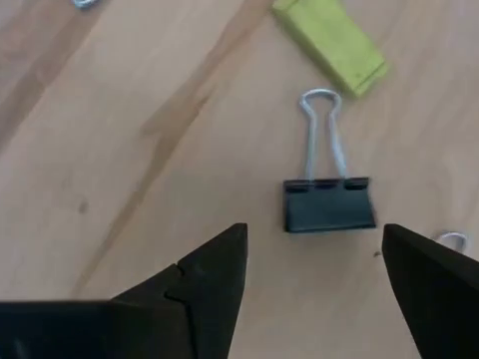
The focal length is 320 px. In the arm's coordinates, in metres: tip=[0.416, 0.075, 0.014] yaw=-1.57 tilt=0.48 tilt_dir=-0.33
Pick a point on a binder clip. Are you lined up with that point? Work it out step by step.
Binder clip: pixel (327, 203)
Going straight down, the gripper lands at: (305, 233)
Offset right in the picture ≈ 0.009 m
Offset up in the picture ≈ 0.012 m
Picture right, in the arm's axes = (cos(yaw), sin(yaw)) = (cos(-1.57), sin(-1.57)) = (0.001, -1.000)
Picture up, in the arm's axes = (-sin(yaw), cos(yaw)) = (1.000, 0.001)
Move = offset right * picture right + offset up * picture up = 0.009 * (0.001, -1.000) + 0.012 * (1.000, 0.001) = (0.012, -0.009) m
New position = tip + move = (0.416, 0.075) + (0.012, -0.009) = (0.428, 0.066) m
Distance to move = sqrt(0.012^2 + (-0.009)^2) = 0.015 m
Lined up (within 0.02 m)? 0.015 < 0.02, so yes
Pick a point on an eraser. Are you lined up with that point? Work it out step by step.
Eraser: pixel (318, 24)
Going straight down, the gripper lands at: (305, 233)
Offset right in the picture ≈ 0.004 m
Offset up in the picture ≈ 0.083 m
Picture right, in the arm's axes = (cos(yaw), sin(yaw)) = (cos(-1.57), sin(-1.57)) = (0.001, -1.000)
Picture up, in the arm's axes = (-sin(yaw), cos(yaw)) = (1.000, 0.001)
Move = offset right * picture right + offset up * picture up = 0.004 * (0.001, -1.000) + 0.083 * (1.000, 0.001) = (0.083, -0.004) m
New position = tip + move = (0.416, 0.075) + (0.083, -0.004) = (0.499, 0.071) m
Distance to move = sqrt(0.083^2 + (-0.004)^2) = 0.083 m
Lined up (within 0.02 m)? 0.083 >= 0.02, so no
